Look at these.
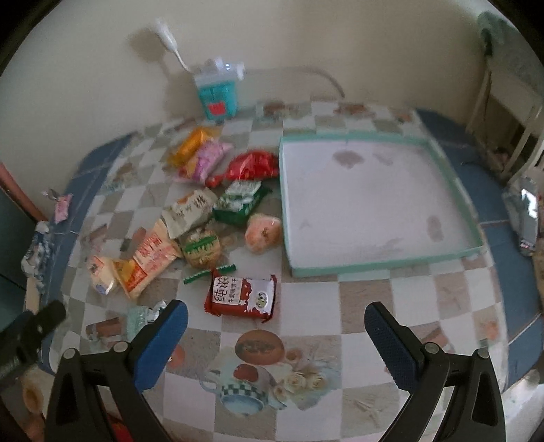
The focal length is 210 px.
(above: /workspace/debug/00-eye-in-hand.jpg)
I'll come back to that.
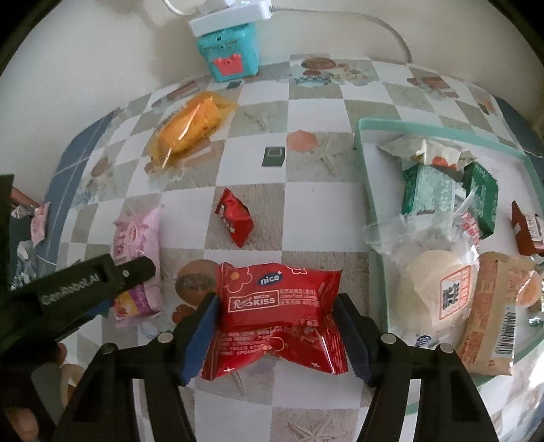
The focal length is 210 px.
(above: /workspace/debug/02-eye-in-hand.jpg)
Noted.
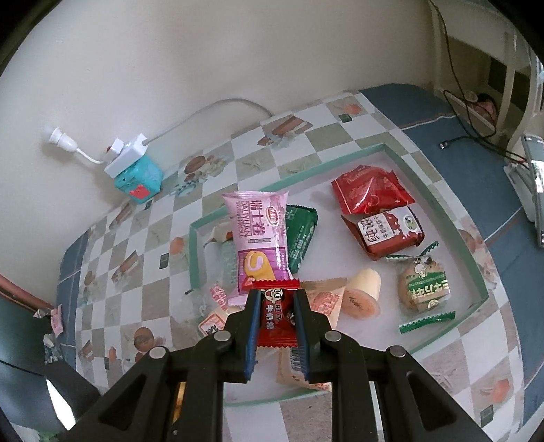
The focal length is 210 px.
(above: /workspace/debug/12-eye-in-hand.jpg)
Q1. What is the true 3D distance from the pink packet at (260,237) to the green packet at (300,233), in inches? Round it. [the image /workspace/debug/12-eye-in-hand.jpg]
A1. It's about 2 inches.

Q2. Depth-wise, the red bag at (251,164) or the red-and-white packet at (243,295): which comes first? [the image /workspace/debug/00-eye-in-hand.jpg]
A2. The red-and-white packet, it seems.

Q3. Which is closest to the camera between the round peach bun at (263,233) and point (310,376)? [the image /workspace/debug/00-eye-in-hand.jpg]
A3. It's point (310,376).

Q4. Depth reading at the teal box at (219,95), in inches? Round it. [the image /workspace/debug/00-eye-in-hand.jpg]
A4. Close to 16 inches.

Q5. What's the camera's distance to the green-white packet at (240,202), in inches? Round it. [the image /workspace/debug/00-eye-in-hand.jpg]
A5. I'd estimate 10 inches.

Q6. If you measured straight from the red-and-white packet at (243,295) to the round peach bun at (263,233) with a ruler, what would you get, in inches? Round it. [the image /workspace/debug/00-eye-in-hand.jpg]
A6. About 3 inches apart.

